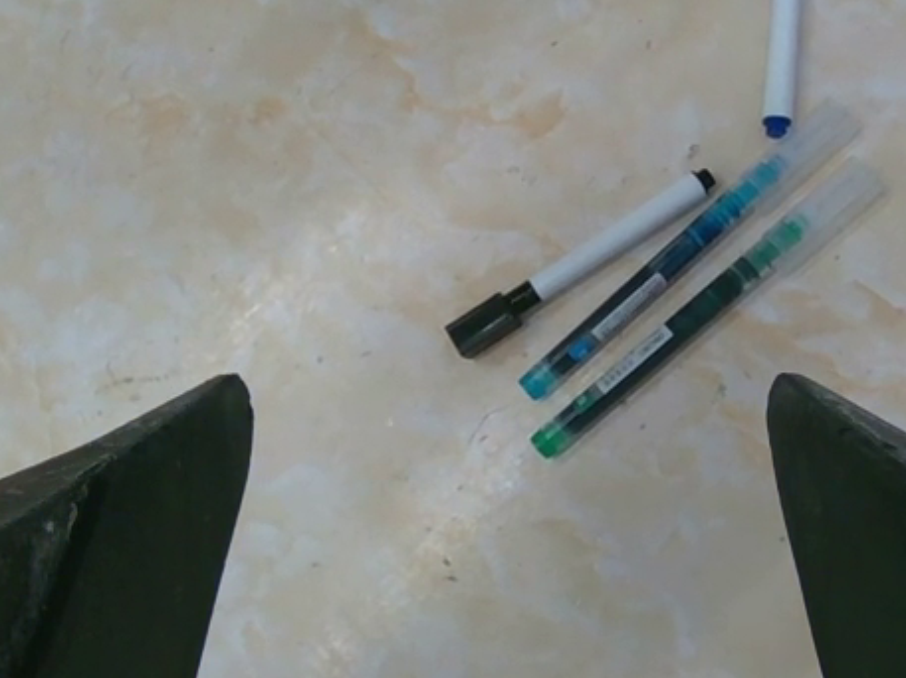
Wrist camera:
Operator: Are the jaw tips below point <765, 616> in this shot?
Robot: No.
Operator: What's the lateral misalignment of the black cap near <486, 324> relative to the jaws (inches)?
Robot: Roughly 0.4 inches left for the black cap near <486, 324>.
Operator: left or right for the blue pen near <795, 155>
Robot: Right, I think.
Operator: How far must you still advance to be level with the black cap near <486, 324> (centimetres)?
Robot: Something like 9.7 centimetres.
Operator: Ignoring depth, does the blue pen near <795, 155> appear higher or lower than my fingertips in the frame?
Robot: In the frame, the blue pen near <795, 155> appears higher than the fingertips.
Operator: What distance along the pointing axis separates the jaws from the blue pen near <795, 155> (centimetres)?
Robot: It's 13.6 centimetres.
